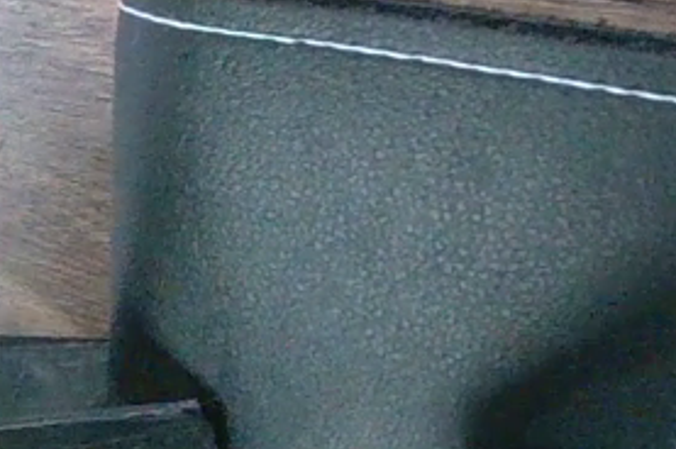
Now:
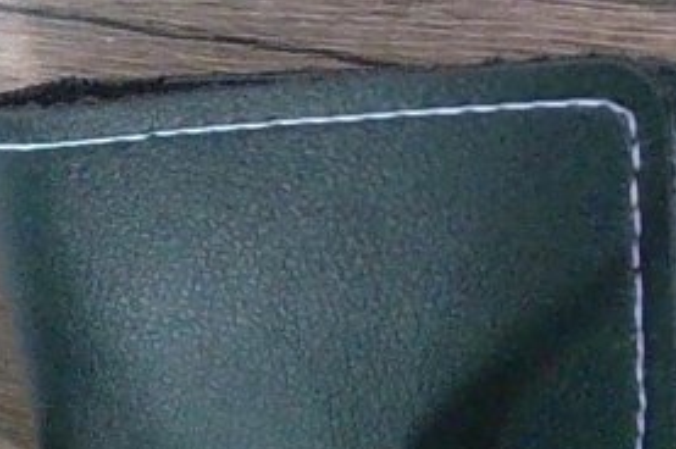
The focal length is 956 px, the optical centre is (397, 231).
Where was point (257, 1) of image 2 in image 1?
out of view
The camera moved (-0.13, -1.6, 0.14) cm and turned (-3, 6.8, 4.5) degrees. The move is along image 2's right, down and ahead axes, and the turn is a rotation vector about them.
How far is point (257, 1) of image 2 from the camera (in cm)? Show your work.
Same point in image 1: out of view, so can't triangulate
Estimated depth ≈ 10.3 cm
